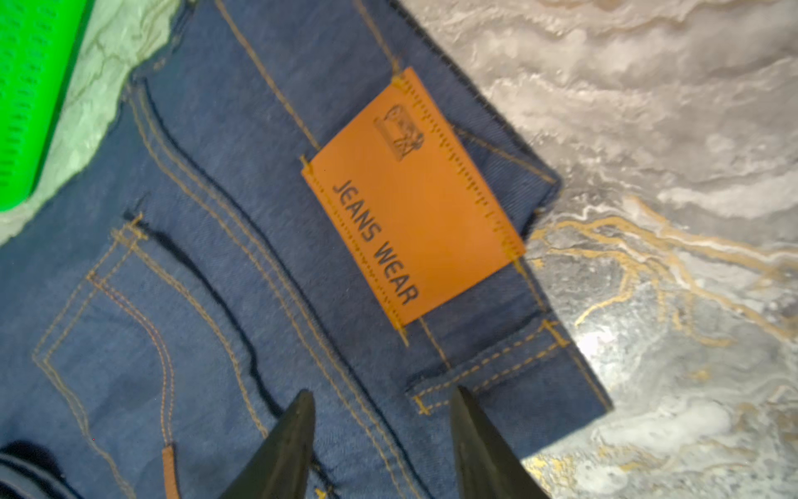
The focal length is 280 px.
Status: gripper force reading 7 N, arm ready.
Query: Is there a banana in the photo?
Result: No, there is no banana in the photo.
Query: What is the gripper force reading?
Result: The gripper force reading is 7 N.
Query: Robot, how far forward along the gripper's axis is the cloth located at column 217, row 172 from your fingertips? No need to be exact.
Result: about 3 in
Query: Sideways distance, fingertips to the cloth located at column 217, row 172? No need to be exact.
Result: left by 3 in
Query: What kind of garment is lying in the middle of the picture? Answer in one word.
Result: Jeans
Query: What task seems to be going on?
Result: The gripper seems to be handling or folding a piece of clothing on a marbled surface.
